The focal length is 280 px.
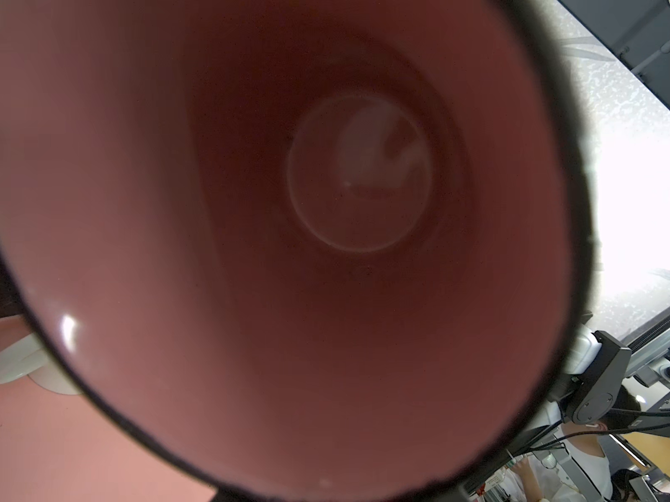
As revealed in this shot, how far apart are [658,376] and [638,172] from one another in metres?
0.42

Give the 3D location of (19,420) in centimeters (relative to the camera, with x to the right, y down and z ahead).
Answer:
(-25.2, 12.7, 23.4)

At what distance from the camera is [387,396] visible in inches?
2.70

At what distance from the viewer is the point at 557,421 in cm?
35.0

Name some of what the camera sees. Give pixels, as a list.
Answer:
- mug [248, 218]

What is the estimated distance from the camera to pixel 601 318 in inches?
24.74

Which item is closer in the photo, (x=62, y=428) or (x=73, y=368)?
(x=73, y=368)

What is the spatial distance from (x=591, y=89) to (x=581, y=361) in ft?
2.07

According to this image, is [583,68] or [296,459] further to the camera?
[583,68]

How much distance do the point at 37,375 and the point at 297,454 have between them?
331mm

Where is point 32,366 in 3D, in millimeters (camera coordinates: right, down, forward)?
(-258, 92, 250)

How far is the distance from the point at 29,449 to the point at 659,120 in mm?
1092

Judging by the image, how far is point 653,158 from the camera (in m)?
0.59

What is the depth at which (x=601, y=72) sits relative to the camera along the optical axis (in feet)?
2.02

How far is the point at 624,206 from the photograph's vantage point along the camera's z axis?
612 millimetres

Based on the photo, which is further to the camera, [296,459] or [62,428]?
[62,428]

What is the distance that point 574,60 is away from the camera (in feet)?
2.06

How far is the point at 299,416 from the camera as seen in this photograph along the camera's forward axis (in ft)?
0.22
